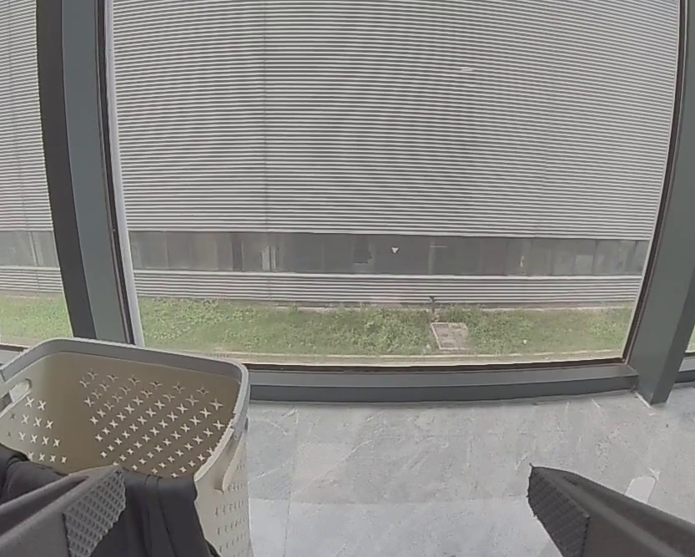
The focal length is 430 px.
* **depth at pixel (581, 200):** 102 centimetres.
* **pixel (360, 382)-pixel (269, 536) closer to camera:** Pixel (269, 536).
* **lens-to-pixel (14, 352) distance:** 106 centimetres.
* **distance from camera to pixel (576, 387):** 114 centimetres.
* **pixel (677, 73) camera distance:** 91 centimetres.
